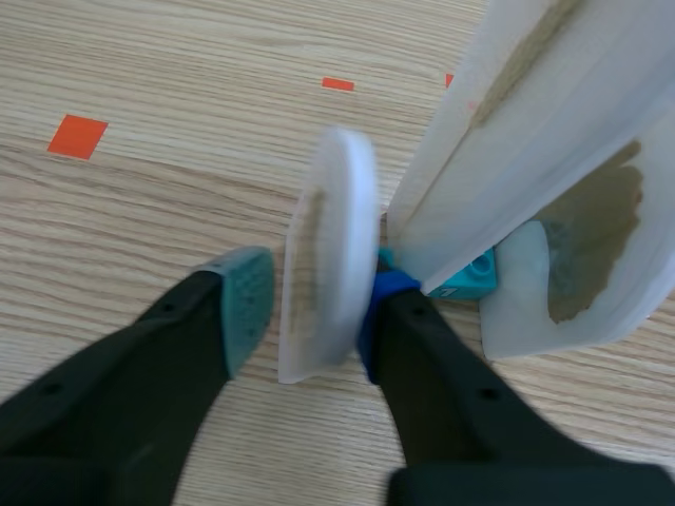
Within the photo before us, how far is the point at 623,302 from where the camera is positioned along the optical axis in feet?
0.317

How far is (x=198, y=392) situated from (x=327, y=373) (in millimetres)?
65

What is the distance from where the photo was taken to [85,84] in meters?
0.185

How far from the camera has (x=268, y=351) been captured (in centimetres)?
15.3

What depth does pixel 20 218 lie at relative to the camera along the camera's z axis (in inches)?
6.30

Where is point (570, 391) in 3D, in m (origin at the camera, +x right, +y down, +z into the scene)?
(0.088, 0.055, 0.160)

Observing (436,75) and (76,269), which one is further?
(436,75)

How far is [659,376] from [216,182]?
0.655 feet

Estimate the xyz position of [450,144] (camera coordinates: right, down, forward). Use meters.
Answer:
(0.028, -0.028, 0.108)

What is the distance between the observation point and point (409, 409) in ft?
0.269

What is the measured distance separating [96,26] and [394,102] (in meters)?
0.149

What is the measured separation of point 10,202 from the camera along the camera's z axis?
16.2 cm

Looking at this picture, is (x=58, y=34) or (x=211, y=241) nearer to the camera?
(x=211, y=241)

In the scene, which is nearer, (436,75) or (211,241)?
(211,241)

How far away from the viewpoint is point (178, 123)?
18.3cm

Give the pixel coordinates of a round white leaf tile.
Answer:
(328,253)

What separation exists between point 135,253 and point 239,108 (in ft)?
0.263

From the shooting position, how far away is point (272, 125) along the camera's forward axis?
188 mm
